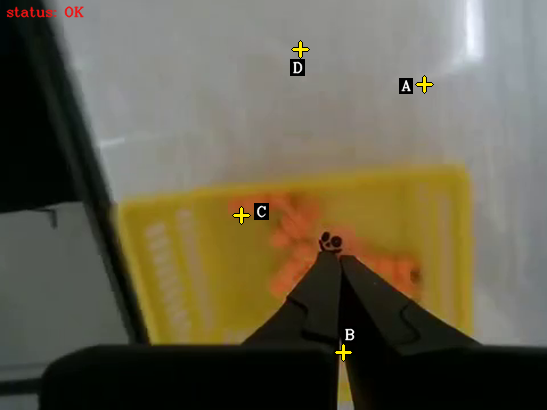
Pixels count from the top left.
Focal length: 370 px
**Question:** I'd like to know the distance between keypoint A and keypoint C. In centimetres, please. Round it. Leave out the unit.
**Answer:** 13

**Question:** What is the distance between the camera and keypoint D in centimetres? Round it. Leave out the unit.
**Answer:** 20

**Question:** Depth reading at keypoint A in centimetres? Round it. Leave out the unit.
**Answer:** 19

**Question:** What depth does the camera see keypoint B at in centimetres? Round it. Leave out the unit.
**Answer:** 9

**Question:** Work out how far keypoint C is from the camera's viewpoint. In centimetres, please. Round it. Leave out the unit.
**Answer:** 22

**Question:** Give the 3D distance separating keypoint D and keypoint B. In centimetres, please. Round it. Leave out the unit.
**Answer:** 16

